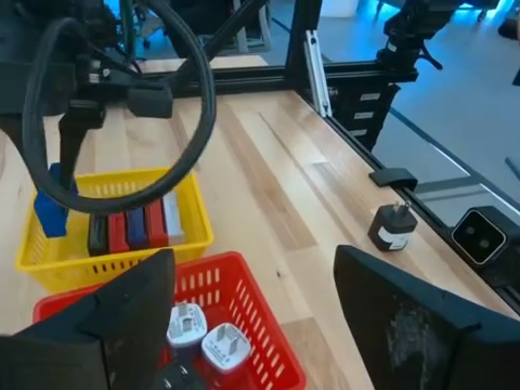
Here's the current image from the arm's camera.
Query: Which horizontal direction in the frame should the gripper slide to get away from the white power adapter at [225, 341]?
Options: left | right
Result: right
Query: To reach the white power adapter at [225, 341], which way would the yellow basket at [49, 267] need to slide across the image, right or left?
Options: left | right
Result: right
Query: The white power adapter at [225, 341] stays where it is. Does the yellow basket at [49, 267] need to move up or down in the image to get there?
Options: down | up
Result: down
